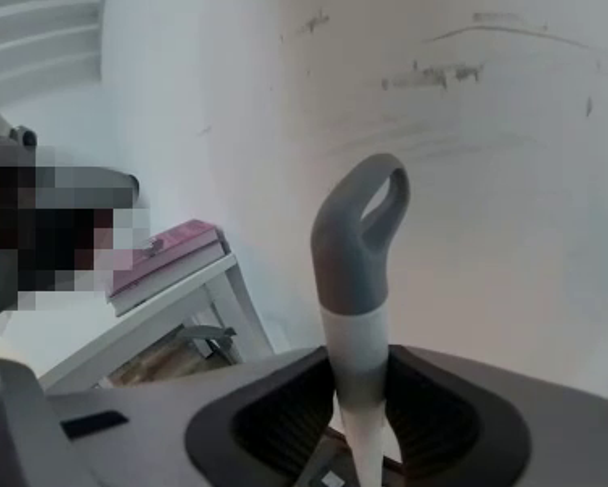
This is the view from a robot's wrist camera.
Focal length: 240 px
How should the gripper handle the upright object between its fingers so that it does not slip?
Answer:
It should keep a firm, even hold on the straight white section and avoid tilting the object abruptly.
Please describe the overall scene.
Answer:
A gripper with dark fingers is positioned around an upright white object with a grey looped top, in front of a pale wall with dark scuff marks. To the left, books, one with a pink cover, rest on a white piece of furniture with more items beneath its top. Part of the left side of the image is obscured by pixelation.
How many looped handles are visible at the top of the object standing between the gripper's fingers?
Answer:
One looped handle.
Of pixel (363, 54) and pixel (295, 330), which lies nearer to the camera?
Answer:
pixel (363, 54)
